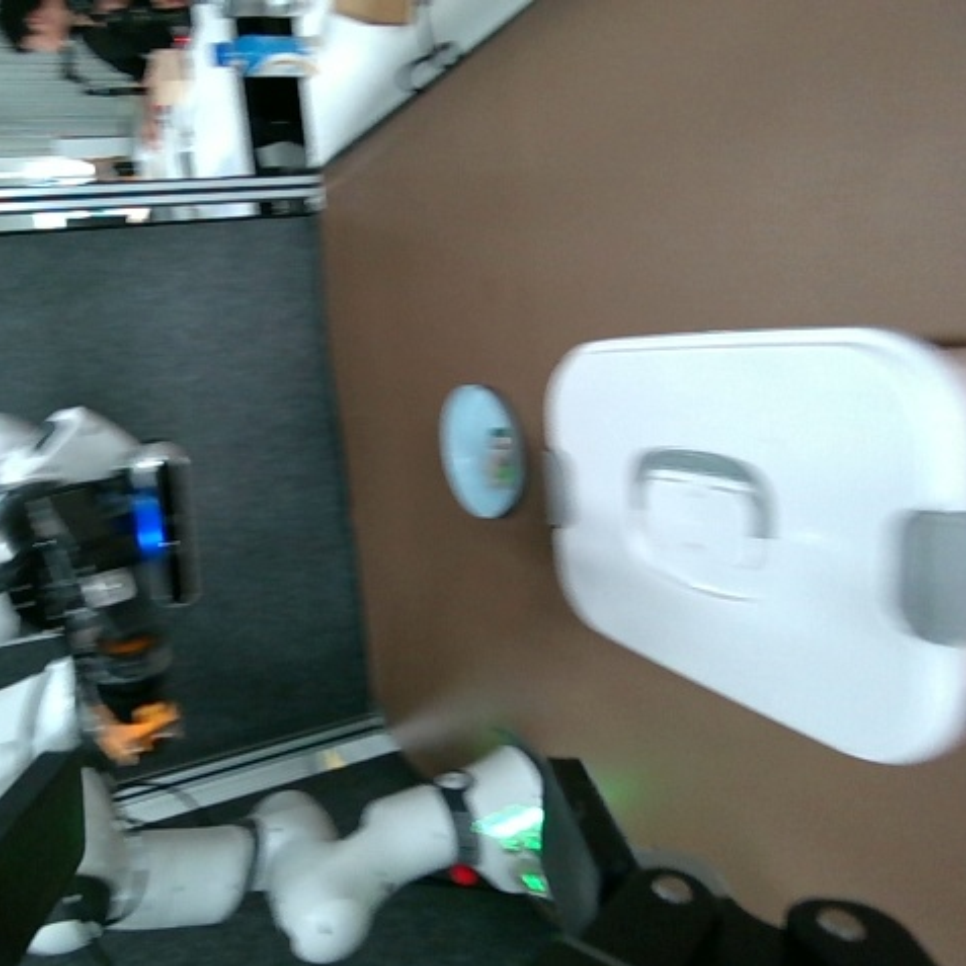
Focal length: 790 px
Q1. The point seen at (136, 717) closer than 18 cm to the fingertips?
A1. no

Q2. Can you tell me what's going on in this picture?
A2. A sideways, slightly blurry view shows a brown tabletop with a lidded container and a small round object on it, with robot arms nearby and a cluttered area in the background.

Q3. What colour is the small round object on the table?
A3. Light blue

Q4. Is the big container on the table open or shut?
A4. Its lid is on, so it looks shut.

